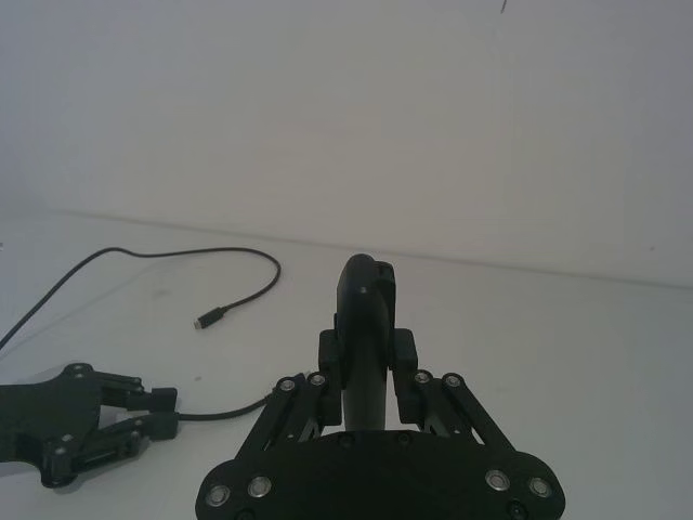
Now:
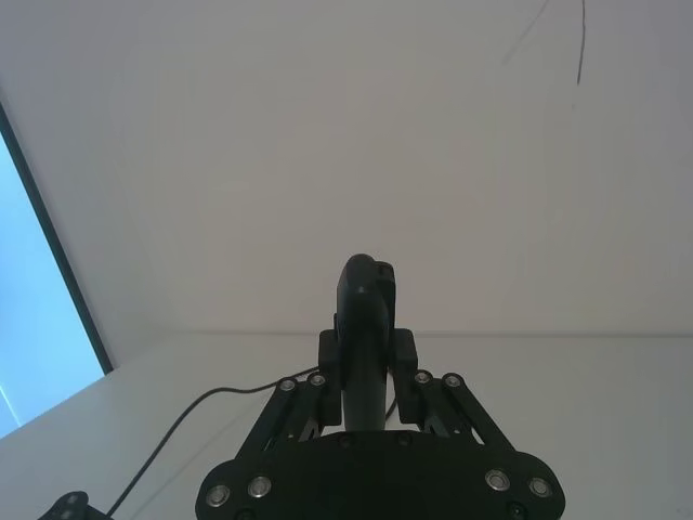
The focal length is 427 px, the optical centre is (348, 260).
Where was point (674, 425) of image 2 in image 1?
[514, 333]
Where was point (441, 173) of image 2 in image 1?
[362, 76]
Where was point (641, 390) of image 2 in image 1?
[497, 306]
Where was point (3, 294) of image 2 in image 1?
out of view
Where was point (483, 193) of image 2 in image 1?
[398, 105]
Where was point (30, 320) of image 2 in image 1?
out of view
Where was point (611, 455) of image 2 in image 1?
[460, 351]
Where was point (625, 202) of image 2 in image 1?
[521, 139]
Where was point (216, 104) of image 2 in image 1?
out of view
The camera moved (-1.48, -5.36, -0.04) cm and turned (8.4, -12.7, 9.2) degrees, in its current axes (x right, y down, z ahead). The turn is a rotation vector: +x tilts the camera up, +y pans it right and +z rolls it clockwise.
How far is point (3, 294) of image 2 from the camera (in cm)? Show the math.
In image 1: out of view, so can't triangulate
Depth: about 119.3 cm
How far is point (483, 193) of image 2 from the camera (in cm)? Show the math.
In image 1: (398, 105)
Lens distortion: small
Corrected for the turn = (398, 105) rotated by (-8.4, 12.7, -9.2) degrees = (472, 154)
Shift in y = 154 - 193 = -39 px
Pixels from centre = 154 - 260 = -106 px
Depth = (focal length * move down - pixels from centre * move ahead) / shift = (427 * (-5.36) - (-106) * (-0.04)) / (-39) = (-2288.72 - 4.24) / (-39) = -2292.96 / (-39) = 58.8 cm
